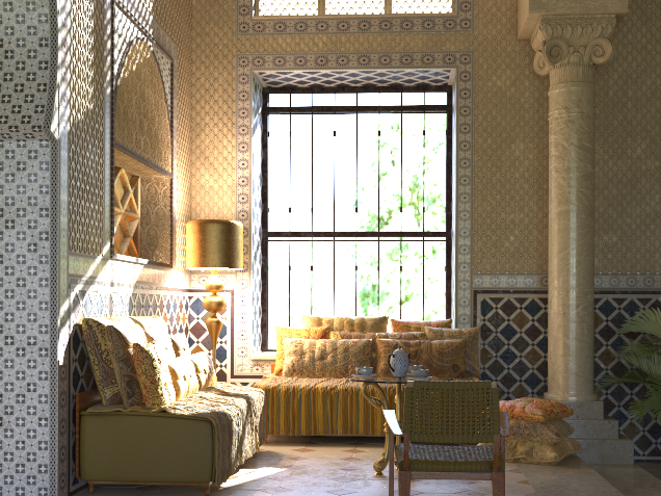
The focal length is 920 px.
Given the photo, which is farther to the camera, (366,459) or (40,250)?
(366,459)

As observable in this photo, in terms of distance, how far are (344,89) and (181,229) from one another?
3.37 metres

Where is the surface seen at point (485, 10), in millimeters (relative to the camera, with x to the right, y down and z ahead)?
(2120, -3217, 12759)

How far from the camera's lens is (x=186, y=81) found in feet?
41.7

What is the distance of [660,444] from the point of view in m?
12.2

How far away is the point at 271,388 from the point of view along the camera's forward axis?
1134 cm

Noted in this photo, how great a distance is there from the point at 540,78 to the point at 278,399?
5.61 m

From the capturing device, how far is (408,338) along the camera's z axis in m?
12.0

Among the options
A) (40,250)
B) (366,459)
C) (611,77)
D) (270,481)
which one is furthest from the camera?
(611,77)

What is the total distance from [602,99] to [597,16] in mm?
1336

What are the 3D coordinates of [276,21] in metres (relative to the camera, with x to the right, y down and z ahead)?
(-0.74, -3.12, 12.98)

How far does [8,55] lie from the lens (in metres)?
7.98

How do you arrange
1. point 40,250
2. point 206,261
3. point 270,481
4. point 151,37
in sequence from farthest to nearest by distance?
point 206,261
point 151,37
point 270,481
point 40,250

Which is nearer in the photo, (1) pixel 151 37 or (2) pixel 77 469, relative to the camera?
(2) pixel 77 469

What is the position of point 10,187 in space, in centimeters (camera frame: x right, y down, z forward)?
(-272, -51, 793)

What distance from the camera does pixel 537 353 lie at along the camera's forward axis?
12.4m

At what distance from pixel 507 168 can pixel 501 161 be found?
0.43 ft

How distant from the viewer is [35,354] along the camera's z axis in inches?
308

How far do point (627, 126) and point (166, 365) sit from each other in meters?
7.30

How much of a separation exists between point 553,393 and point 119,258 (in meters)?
5.68

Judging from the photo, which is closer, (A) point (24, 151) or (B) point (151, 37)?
(A) point (24, 151)

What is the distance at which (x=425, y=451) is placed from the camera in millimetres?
6590

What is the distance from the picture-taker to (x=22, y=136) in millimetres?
7882
